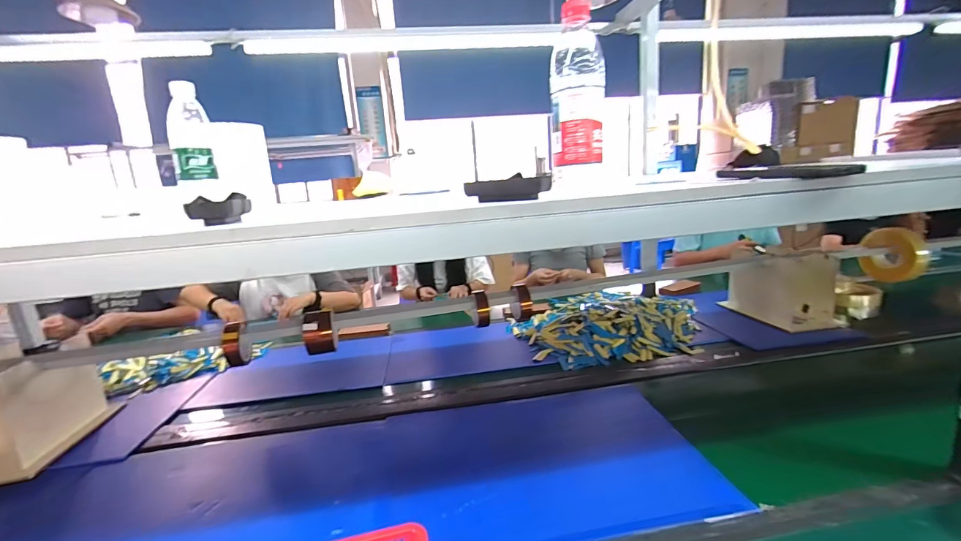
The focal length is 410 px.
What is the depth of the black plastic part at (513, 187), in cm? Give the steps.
Opposite edges: (463, 189), (551, 184)
Actual size: about 10.9 cm
Size in the image = sqrt((551 - 463)^2 + (189 - 184)^2) = 88 px
Depth = focal length * actual size / size in the image = 410 * 10.9 / 88 = 50.8 cm
